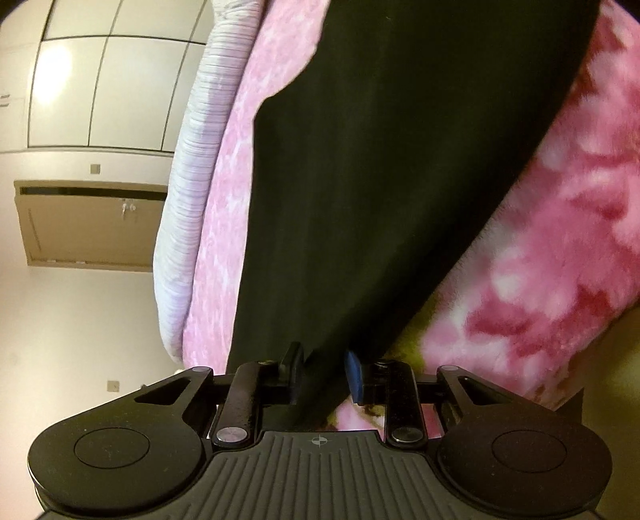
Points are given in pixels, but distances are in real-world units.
distance from point <498, 445> to point <121, 290> is roughly 2.836 m
Measured from the camera, point <438, 274> is 0.124 m away.
The camera sees point <145, 323> at a depth of 2.133 m.
From point <447, 285> to point <438, 274> it is 0.007 m.
In the real scene, point <145, 323> and point <361, 383> are separated by 2.532 m, point to point.
Measured from the camera, point <318, 29> is 0.259 m away.
Point <121, 290> has a depth from the camera of 2.223 m.
Point <361, 383> lies at roughly 0.095 m from the camera.
